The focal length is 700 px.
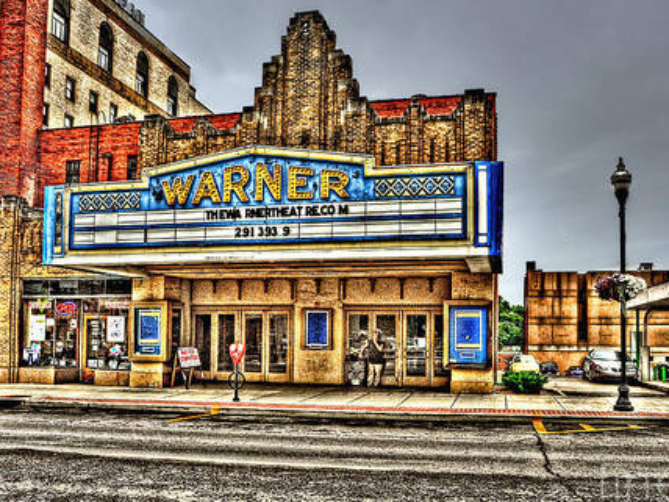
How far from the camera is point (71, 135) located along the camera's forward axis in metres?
34.7

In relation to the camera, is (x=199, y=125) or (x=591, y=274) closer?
(x=199, y=125)

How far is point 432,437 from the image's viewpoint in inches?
553

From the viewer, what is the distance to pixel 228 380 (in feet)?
81.7

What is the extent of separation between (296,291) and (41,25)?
28434mm

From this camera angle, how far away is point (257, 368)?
24.5 m

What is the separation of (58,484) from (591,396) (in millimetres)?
17302

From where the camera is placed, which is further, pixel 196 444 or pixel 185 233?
pixel 185 233

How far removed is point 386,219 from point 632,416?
312 inches

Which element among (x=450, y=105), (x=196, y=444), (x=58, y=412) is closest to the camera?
(x=196, y=444)

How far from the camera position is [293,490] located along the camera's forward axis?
9.12 m

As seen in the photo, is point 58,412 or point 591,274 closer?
point 58,412

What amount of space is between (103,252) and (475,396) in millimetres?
12464

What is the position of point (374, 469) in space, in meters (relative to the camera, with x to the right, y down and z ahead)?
(0.60, 3.30, 10.51)

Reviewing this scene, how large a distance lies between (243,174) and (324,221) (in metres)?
2.90

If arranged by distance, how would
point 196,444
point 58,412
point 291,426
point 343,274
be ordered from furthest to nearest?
point 343,274 > point 58,412 > point 291,426 > point 196,444

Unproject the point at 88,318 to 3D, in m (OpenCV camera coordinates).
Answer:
(-9.02, 2.46, 25.33)

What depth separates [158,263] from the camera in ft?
71.8

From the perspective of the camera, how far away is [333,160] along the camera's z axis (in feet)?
66.1

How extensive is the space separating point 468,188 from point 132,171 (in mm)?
18832

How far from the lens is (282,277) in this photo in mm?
24149

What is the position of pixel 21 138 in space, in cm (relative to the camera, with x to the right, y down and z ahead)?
(-1700, -611, 3752)

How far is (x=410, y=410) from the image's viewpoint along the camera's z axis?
56.5 feet
